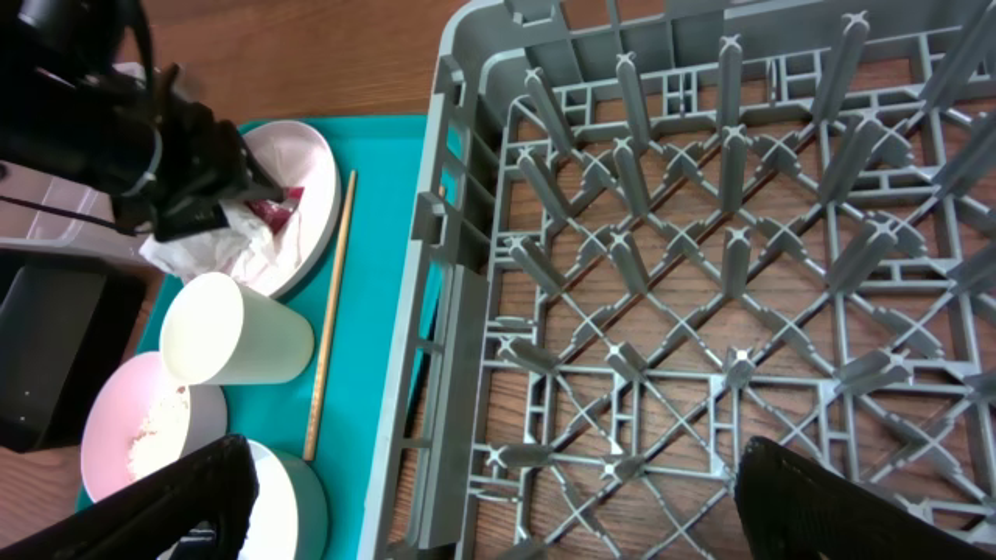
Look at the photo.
[request] Seen from the wrist camera, if the gripper carried a box over to the cup, which way would the gripper move, right or left?
[reply] Left
[request] To line up the gripper with the cup, which way, right or left, should the cup be moved in the camera's view?
[reply] Right
